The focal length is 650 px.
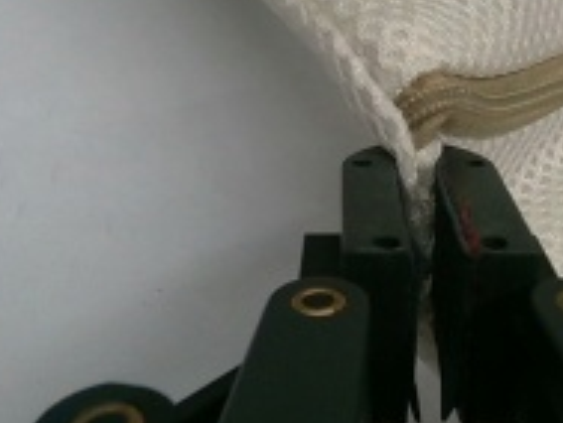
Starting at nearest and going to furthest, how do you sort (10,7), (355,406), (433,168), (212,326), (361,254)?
(355,406) < (361,254) < (433,168) < (212,326) < (10,7)

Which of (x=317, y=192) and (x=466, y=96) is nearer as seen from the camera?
(x=466, y=96)

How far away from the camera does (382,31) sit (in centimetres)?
11.1

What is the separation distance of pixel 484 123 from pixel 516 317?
6.9 centimetres

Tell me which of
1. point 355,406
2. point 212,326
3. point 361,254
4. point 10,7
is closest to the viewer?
point 355,406

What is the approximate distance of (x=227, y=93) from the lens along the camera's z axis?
6.70 inches

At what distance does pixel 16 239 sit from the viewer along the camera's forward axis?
13.9 centimetres

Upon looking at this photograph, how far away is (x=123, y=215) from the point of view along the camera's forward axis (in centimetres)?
14.5

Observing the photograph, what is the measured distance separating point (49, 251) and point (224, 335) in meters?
0.040

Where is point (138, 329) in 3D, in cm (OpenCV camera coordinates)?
(-2.8, 2.3, 13.3)

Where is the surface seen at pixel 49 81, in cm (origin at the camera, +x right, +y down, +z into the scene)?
(-5.6, -3.2, 16.2)

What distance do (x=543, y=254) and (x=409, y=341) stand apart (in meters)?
0.020

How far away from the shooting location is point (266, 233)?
149 millimetres

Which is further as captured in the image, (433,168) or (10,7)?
(10,7)

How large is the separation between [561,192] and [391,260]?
80 mm

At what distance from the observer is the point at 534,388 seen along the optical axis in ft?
0.231

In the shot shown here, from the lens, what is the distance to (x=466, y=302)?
78 mm

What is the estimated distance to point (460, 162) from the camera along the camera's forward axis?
0.333 ft

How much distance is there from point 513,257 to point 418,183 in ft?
0.097

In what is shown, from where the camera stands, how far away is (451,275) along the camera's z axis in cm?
8.4

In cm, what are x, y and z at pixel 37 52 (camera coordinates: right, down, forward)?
(-6.1, -4.0, 16.6)

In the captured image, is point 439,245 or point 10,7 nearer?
point 439,245
